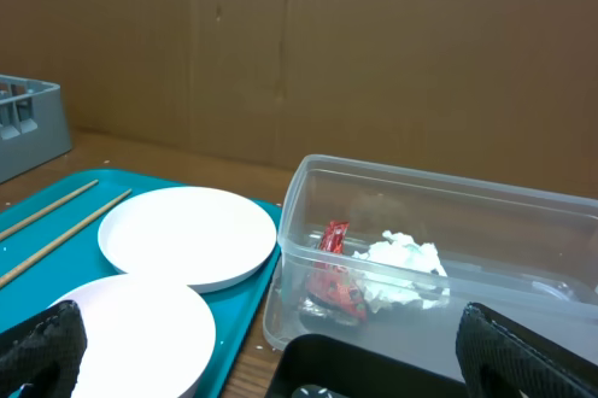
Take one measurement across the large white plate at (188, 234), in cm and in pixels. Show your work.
Physical size ≈ 18.0 cm
Opposite edges: (109, 214), (267, 256)
Size in pixels = sqrt((267 - 109)^2 + (256 - 214)^2) = 163 px
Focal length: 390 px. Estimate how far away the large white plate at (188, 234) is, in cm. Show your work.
Distance = focal length * physical size / size in pixels = 390 * 18.0 / 163 = 43.1 cm
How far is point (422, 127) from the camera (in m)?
0.563
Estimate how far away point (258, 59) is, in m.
0.588
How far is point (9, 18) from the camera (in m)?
0.685
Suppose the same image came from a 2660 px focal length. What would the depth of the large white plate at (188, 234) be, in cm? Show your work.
Distance = focal length * physical size / size in pixels = 2660 * 18.0 / 163 = 293.7 cm
